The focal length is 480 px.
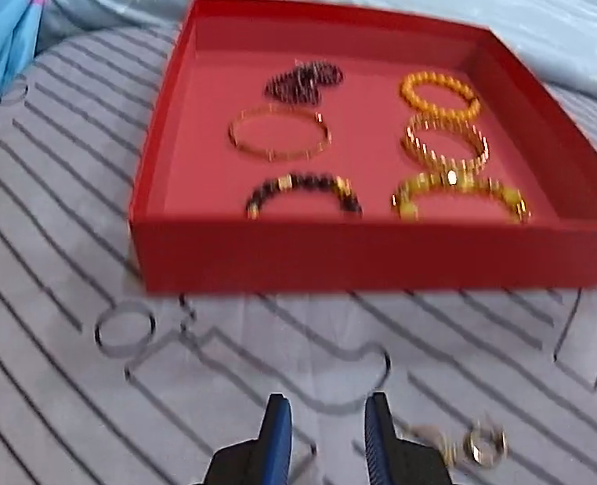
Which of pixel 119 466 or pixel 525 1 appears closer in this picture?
pixel 119 466

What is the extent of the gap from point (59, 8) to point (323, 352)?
1.308 feet

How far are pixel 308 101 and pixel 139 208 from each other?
0.17 m

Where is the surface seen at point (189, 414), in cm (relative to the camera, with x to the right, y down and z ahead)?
(-4.1, 6.3, 16.7)

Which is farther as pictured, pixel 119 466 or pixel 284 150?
pixel 284 150

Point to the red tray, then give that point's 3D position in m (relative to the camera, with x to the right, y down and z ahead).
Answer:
(381, 263), at (0.034, 0.008, 0.195)

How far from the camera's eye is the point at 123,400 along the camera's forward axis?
0.547 feet

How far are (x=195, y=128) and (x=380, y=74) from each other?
0.16 m

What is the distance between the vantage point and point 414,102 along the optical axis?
32.7cm

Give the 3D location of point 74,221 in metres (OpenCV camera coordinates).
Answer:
(-0.113, -0.012, 0.224)

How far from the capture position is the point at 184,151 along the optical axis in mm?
267

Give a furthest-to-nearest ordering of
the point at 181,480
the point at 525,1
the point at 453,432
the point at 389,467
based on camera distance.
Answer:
1. the point at 525,1
2. the point at 453,432
3. the point at 181,480
4. the point at 389,467

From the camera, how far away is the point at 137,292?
20.1 cm

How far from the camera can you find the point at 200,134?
11.02 inches

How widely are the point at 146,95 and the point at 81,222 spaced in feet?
0.41

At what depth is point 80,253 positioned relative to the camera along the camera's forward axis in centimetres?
21.2

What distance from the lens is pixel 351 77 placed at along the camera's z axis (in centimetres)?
34.6

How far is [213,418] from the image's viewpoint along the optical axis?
16.7 cm

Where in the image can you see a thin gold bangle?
(280, 134)
